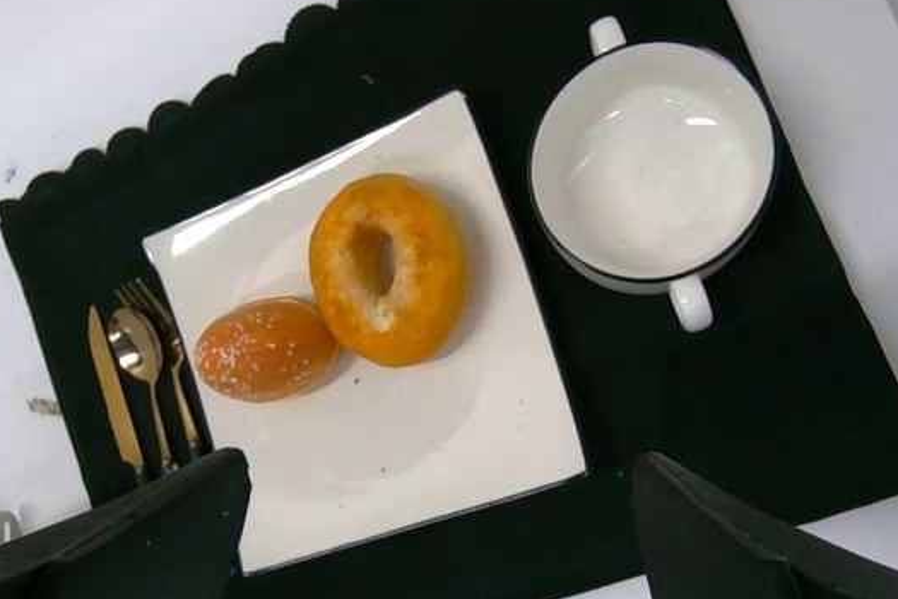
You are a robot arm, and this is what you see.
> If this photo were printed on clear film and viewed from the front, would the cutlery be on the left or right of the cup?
left
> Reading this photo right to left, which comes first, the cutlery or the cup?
the cup
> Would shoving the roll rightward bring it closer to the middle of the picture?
yes
